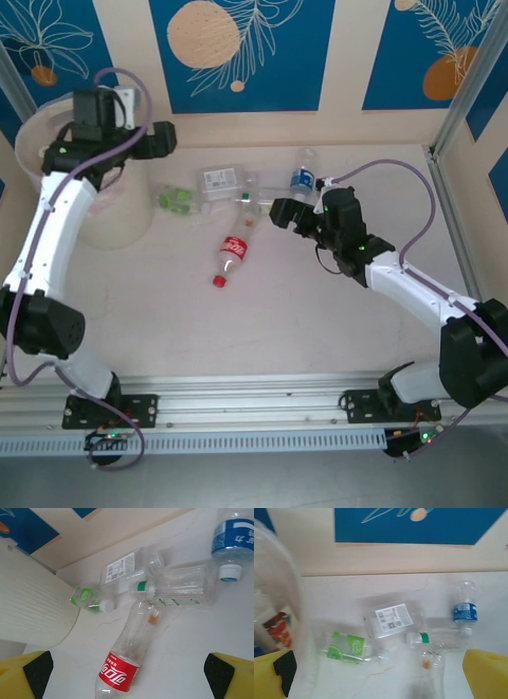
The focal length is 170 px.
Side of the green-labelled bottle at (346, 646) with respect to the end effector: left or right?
Left.
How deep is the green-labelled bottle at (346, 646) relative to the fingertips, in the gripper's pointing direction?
8.3 inches.
